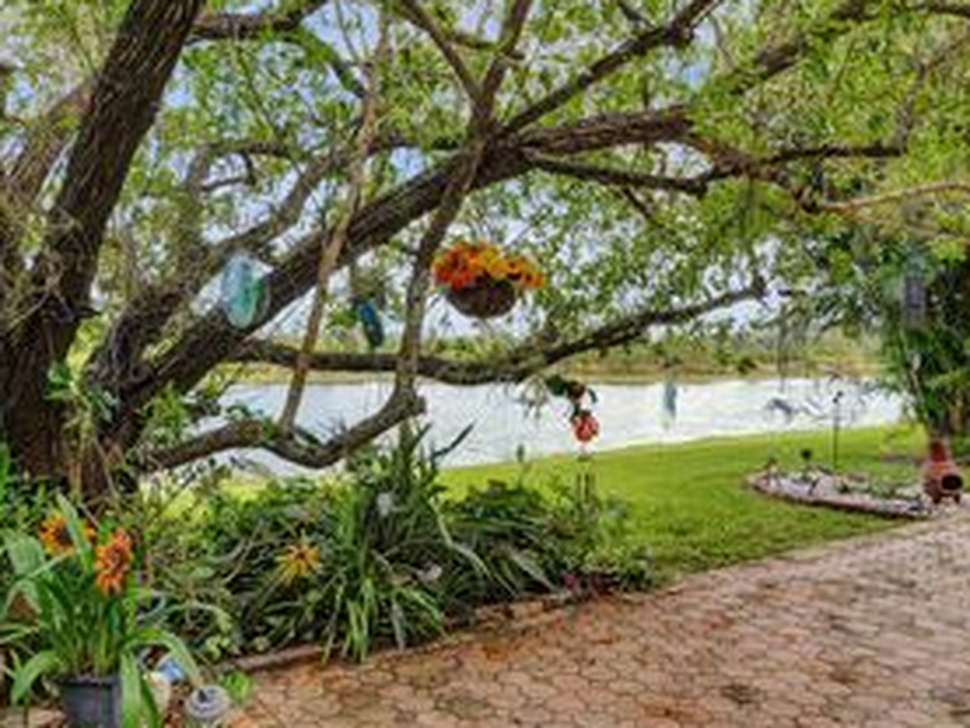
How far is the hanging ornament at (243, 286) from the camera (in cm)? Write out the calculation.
Opposite edges: (243, 253), (243, 329)
Actual size ~ 31.4 cm
Apparent size = 329 - 253 = 76 px
Focal length ~ 850 px
Depth = focal length * actual size / apparent size = 850 * 31.4 / 76 = 351.2 cm
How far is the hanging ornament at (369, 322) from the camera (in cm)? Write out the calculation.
Opposite edges: (360, 294), (380, 348)
Actual size ~ 29.2 cm
Apparent size = sqrt((380 - 360)**2 + (348 - 294)**2) = 58 px
Depth = focal length * actual size / apparent size = 850 * 29.2 / 58 = 427.9 cm
